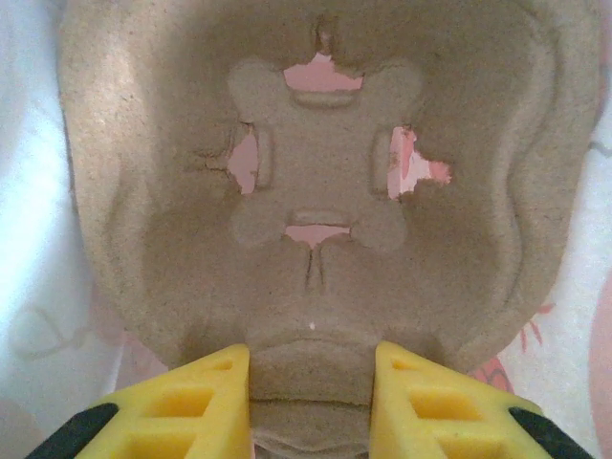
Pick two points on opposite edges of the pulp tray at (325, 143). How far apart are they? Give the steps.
Physical size: about 10.5 cm
Edges: (82, 229), (566, 229)
Size in the image = 566 - 82 = 484 px
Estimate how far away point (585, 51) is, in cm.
7.0
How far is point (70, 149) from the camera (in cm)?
8.1
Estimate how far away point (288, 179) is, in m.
0.12
